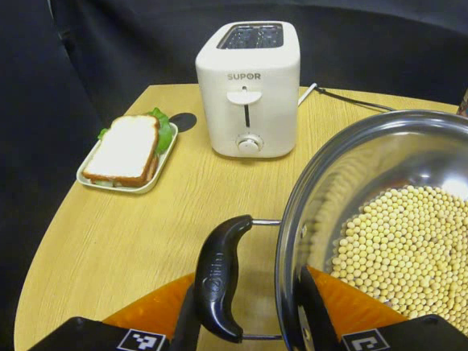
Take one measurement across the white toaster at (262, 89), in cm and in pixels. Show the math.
True size ≈ 11.0 cm
Edges: (200, 89), (298, 89)
Apparent size = 298 - 200 = 98 px
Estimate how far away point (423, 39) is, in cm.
45.5
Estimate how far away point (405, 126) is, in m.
0.187
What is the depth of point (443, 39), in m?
0.440
